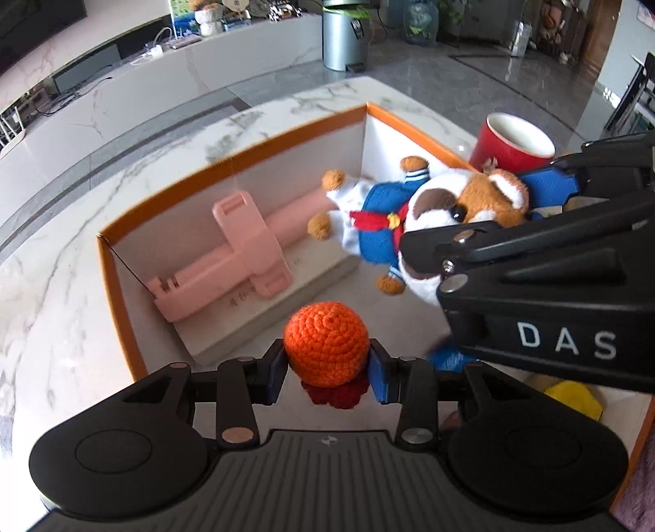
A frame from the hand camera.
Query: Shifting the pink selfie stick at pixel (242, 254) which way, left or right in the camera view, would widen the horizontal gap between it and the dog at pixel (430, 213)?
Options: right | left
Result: left
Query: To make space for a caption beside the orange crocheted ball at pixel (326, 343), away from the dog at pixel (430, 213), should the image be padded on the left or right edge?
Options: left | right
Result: left
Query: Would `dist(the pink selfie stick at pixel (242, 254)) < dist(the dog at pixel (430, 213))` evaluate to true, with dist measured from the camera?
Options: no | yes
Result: no
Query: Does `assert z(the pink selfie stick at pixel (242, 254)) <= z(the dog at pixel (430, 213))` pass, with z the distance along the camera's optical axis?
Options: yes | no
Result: no
